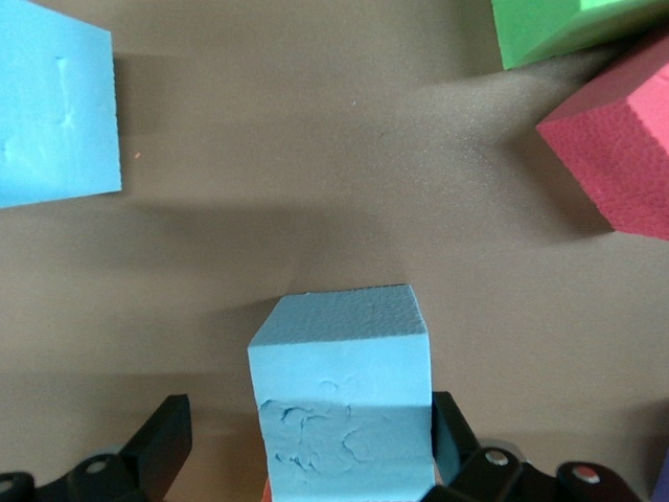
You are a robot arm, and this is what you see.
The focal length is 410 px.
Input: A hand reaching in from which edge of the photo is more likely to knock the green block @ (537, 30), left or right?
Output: right
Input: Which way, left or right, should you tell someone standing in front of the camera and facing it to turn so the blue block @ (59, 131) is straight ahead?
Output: right
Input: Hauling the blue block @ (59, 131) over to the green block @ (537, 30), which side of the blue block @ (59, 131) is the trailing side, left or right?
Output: left
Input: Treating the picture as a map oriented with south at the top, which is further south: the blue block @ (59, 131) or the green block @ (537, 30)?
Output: the green block
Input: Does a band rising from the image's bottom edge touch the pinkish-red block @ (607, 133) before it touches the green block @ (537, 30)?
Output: yes
